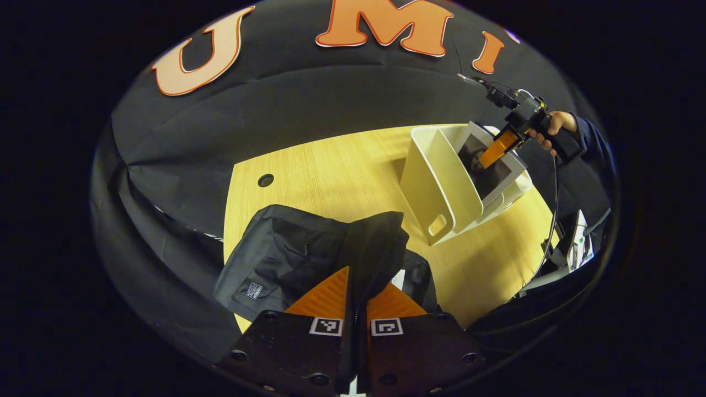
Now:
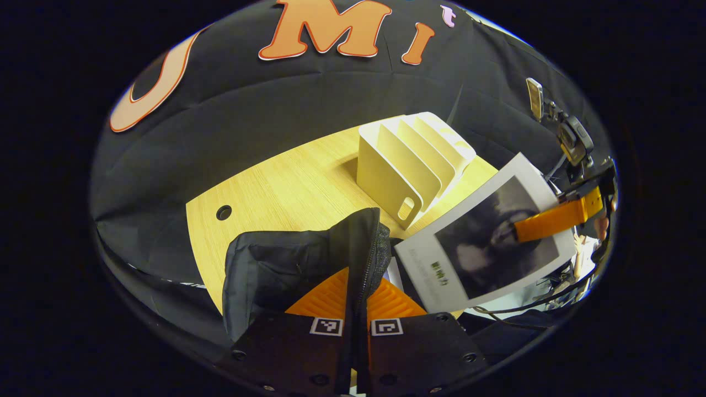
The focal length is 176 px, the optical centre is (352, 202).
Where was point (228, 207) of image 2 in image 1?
[271, 176]
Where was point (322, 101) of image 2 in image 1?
[385, 93]
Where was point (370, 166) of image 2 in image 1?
[415, 171]
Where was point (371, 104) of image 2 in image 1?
[437, 105]
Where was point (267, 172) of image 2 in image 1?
[317, 153]
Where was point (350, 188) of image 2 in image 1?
[391, 188]
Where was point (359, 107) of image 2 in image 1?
[425, 106]
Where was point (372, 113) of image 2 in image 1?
[438, 115]
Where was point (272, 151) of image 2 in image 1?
[327, 134]
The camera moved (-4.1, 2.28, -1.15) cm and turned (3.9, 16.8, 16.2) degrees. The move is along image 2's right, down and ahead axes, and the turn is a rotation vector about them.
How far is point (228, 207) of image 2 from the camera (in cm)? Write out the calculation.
Match in image 1: (271, 176)
Lens distortion: too large to triangulate
Depth: about 43.2 cm
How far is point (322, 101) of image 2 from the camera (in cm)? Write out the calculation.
Match in image 1: (385, 93)
Lens distortion: too large to triangulate
Depth: about 47.8 cm
